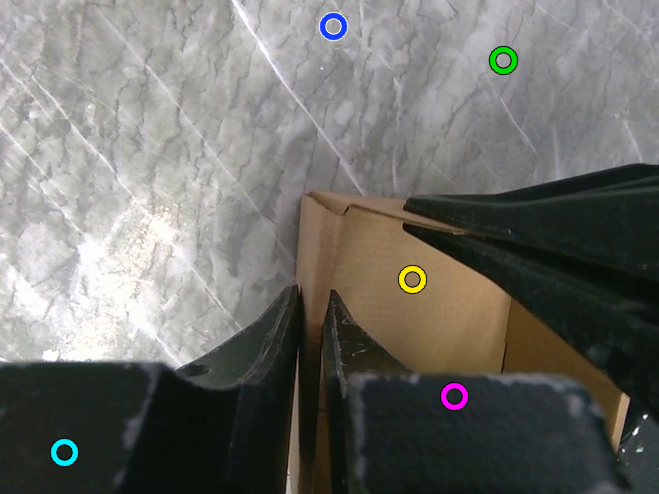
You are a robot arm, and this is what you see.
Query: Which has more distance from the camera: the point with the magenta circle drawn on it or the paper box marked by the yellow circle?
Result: paper box marked by the yellow circle
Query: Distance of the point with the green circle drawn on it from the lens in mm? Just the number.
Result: 176
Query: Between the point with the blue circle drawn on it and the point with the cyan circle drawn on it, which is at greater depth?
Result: point with the blue circle drawn on it
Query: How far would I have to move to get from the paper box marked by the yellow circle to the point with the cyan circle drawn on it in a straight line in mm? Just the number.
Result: 160
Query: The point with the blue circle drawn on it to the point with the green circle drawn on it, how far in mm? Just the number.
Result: 77
